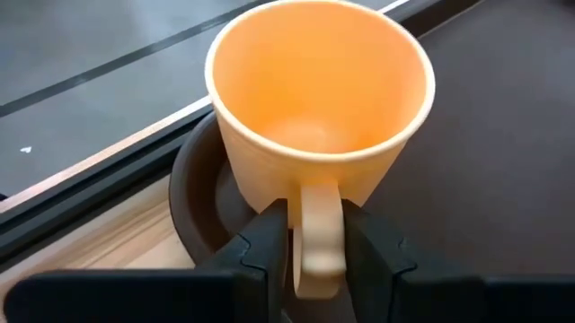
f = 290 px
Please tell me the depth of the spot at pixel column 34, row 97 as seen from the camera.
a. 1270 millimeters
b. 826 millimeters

a

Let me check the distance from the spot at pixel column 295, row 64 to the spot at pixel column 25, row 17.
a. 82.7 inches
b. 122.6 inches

a

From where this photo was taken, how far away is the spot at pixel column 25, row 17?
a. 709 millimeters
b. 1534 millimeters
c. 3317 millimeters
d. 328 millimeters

b

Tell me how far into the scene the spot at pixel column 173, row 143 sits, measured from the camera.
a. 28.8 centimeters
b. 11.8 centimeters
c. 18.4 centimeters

c

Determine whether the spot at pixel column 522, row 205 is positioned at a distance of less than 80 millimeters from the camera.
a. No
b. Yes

a

